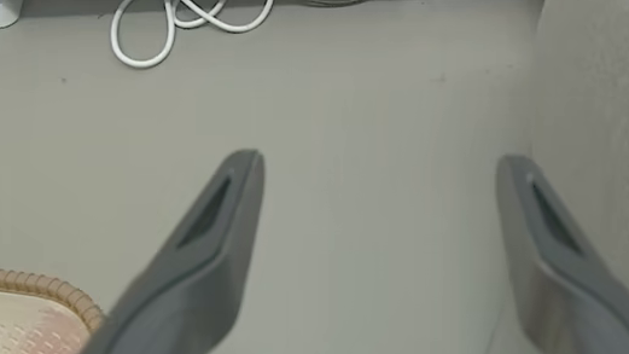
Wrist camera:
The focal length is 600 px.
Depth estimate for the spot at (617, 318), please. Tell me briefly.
The depth is 6.8 centimeters.
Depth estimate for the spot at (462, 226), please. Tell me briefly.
The depth is 50.7 centimeters.
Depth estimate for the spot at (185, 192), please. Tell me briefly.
The depth is 57.0 centimeters.
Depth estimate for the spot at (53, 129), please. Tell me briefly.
The depth is 64.4 centimeters.
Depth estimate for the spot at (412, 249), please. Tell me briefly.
The depth is 50.0 centimeters.
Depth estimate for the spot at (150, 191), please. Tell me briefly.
The depth is 57.7 centimeters.
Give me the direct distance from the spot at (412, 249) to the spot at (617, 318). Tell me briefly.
My estimate is 43.7 centimeters.
